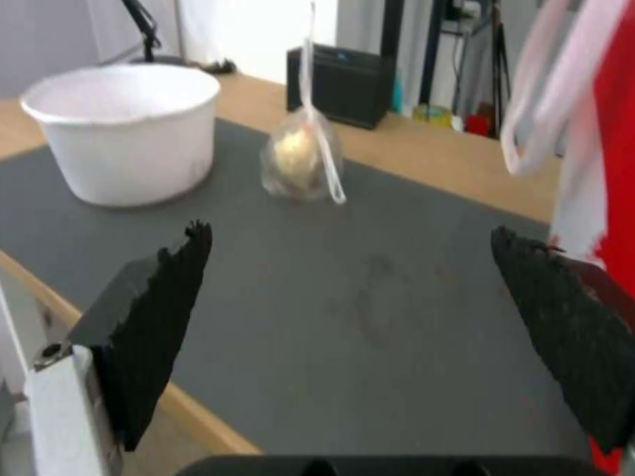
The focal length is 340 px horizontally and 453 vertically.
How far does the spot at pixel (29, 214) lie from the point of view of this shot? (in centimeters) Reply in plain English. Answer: The spot at pixel (29, 214) lies at roughly 44.0 centimeters from the camera.
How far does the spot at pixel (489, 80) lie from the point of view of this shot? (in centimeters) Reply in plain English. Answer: The spot at pixel (489, 80) lies at roughly 228.6 centimeters from the camera.
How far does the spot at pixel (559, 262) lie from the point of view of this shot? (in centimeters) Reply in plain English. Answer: The spot at pixel (559, 262) lies at roughly 9.3 centimeters from the camera.
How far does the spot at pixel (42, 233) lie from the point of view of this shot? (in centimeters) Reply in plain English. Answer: The spot at pixel (42, 233) lies at roughly 41.3 centimeters from the camera.
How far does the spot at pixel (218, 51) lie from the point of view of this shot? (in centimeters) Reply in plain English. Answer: The spot at pixel (218, 51) lies at roughly 97.2 centimeters from the camera.
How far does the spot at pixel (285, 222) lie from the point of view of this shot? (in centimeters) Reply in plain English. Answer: The spot at pixel (285, 222) lies at roughly 43.5 centimeters from the camera.
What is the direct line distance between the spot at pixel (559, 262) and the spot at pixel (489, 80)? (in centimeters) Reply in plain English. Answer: The spot at pixel (559, 262) and the spot at pixel (489, 80) sit about 259.4 centimeters from each other.
